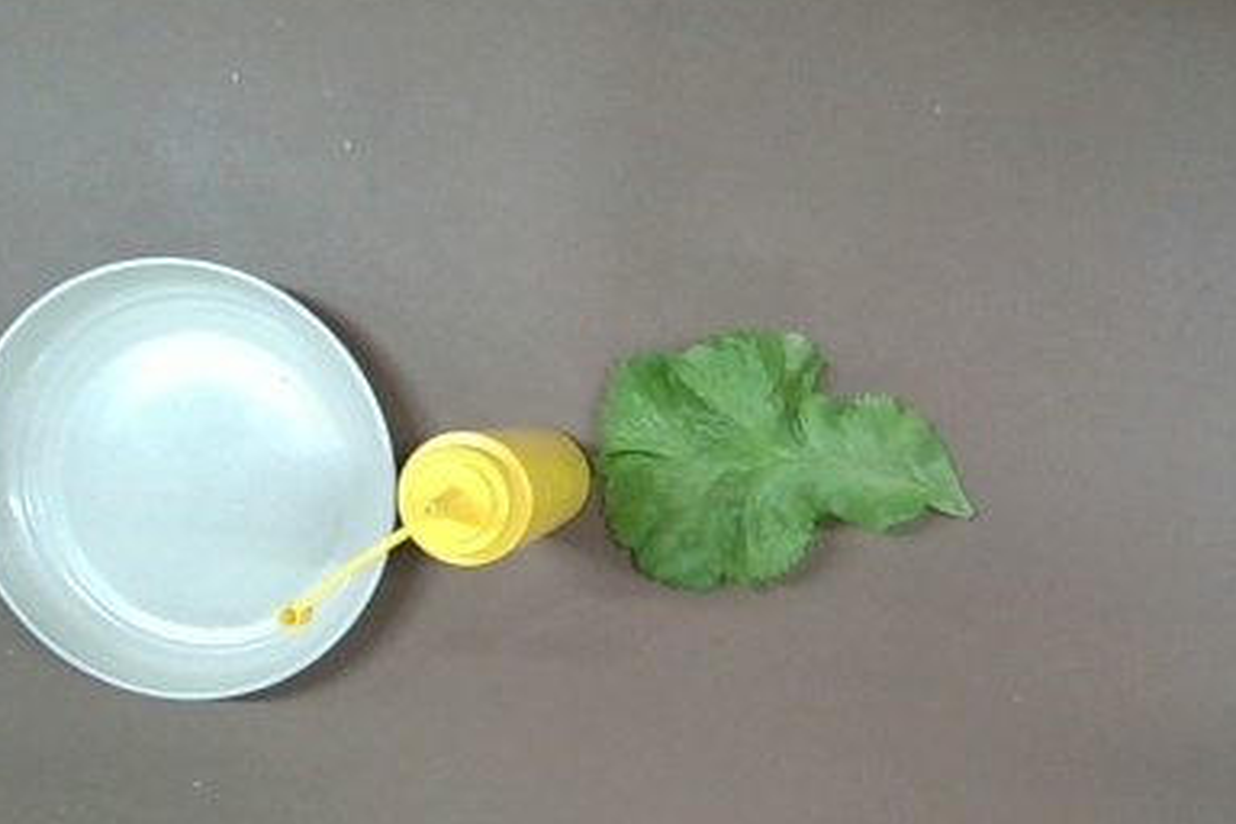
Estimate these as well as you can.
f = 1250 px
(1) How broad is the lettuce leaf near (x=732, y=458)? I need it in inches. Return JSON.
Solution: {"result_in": 5.6}
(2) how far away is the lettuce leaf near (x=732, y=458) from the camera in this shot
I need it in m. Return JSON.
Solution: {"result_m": 0.566}
